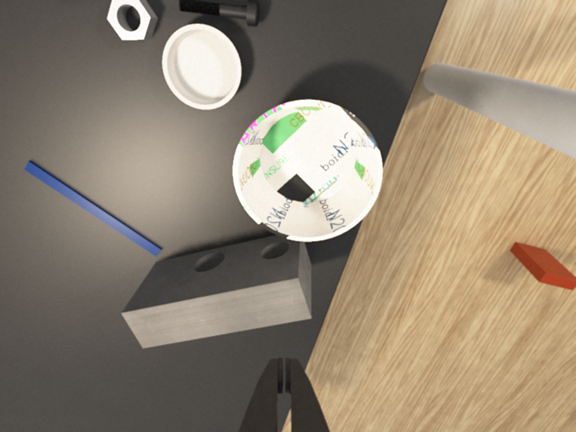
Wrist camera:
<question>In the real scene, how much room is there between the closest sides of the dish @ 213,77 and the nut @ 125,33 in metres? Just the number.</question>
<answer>0.019</answer>
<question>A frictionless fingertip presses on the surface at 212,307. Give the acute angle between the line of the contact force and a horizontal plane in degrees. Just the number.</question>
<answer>90</answer>
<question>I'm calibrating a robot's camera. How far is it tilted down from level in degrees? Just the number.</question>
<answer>63</answer>
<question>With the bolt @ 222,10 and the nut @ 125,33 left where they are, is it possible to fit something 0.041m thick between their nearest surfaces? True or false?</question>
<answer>False.</answer>
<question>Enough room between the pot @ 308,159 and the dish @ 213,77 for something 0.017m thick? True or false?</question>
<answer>True.</answer>
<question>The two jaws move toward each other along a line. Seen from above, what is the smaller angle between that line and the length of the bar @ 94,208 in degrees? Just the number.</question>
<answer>40</answer>
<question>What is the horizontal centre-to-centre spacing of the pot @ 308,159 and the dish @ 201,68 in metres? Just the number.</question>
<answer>0.126</answer>
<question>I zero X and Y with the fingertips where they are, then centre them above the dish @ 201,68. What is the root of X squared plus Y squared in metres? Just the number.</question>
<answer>0.126</answer>
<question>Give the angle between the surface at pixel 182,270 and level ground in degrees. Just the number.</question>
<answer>90</answer>
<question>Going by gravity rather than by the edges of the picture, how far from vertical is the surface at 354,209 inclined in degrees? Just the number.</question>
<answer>11</answer>
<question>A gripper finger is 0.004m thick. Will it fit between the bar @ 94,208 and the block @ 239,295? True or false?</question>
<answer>True.</answer>
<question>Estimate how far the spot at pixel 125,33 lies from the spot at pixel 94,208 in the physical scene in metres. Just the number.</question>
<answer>0.190</answer>
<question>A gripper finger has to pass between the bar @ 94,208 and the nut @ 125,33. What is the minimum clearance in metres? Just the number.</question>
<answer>0.173</answer>
